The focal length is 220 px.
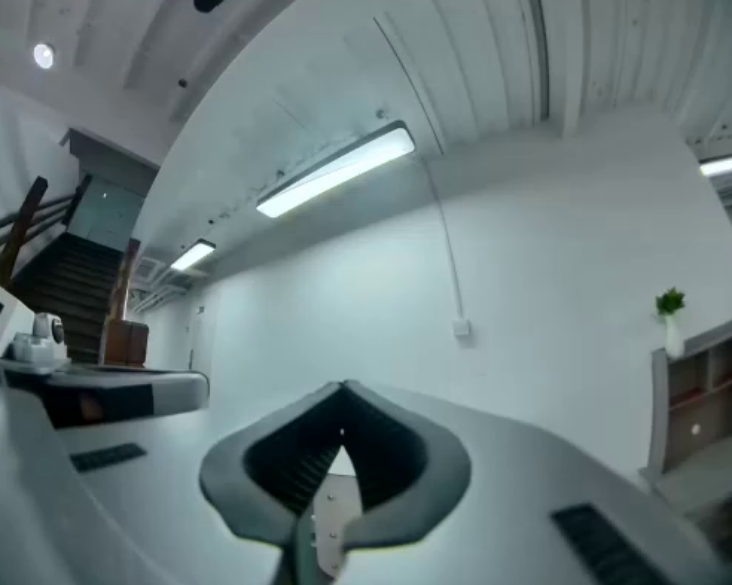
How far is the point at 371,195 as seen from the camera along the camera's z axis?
68.19 inches

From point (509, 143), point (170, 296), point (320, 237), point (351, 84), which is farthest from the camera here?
point (170, 296)

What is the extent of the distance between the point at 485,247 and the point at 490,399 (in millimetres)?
839

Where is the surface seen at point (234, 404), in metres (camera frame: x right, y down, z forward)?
(-1.394, 1.249, 2.105)

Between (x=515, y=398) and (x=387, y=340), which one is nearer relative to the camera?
(x=515, y=398)

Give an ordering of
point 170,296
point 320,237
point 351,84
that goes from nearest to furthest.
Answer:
point 351,84 < point 320,237 < point 170,296

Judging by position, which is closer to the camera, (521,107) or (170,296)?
(521,107)

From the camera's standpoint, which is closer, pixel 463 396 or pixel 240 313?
pixel 463 396

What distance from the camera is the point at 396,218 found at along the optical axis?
1.576 metres

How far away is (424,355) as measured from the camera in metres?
1.308

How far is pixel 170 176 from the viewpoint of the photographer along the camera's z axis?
1302 mm

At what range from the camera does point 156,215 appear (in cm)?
172.8

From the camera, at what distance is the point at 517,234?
1156 millimetres

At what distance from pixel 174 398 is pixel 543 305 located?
1398mm

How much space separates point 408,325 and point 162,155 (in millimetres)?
5234

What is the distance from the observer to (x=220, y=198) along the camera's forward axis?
1.711 m

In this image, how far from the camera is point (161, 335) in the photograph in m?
3.946

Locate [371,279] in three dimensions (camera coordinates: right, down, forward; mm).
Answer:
(37, -93, 1586)

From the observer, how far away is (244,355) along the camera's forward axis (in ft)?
7.059

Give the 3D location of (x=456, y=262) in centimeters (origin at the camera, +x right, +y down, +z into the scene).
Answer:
(54.6, -17.2, 131.4)

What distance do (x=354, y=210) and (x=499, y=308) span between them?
1.293m

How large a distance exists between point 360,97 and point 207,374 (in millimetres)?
3382

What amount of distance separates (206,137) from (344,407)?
1784 mm
